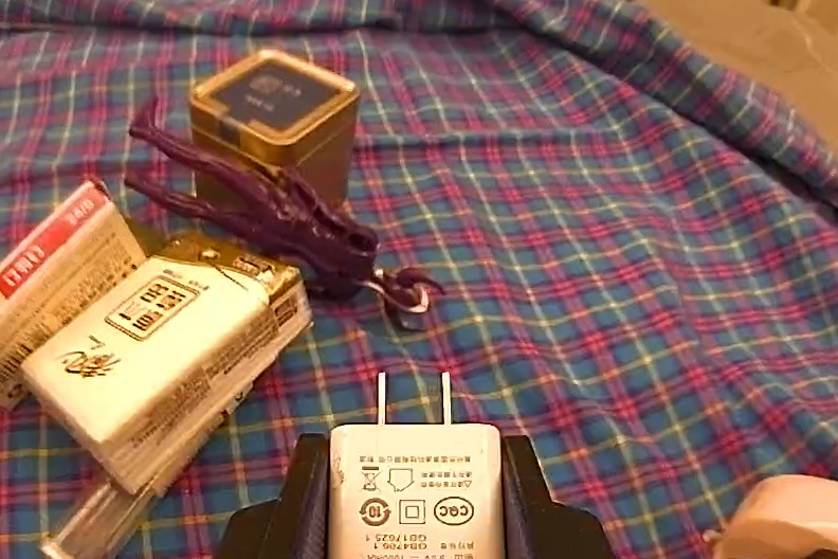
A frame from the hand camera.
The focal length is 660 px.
[request] On the screen, to get to the small square box near x=272, y=111, which vertical direction does the red-and-white pack near x=85, y=246 need to take?
[reply] Up
[request] Relative to the plaid cloth near x=678, y=298, is the red-and-white pack near x=85, y=246 on the left or the right in the image?
[reply] Left
[request] Which direction on screen, down or up, brings the small square box near x=272, y=111 to the plaid cloth near x=678, y=298?
[reply] Down
[request] In the photo, is the small square box near x=272, y=111 right or left of the plaid cloth near x=678, y=298?
[reply] Left
